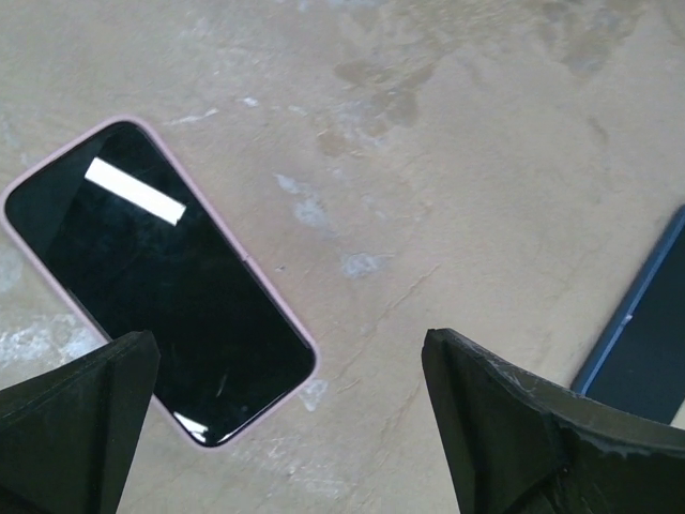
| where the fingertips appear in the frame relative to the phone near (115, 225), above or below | Below. |
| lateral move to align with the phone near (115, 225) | Left: 8.0 centimetres. |
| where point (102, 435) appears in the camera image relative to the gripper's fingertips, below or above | Below. |
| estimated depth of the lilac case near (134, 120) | 19.9 centimetres. |
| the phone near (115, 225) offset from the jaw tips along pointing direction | 6.4 centimetres. |
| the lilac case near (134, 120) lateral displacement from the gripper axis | Left: 7.1 centimetres. |
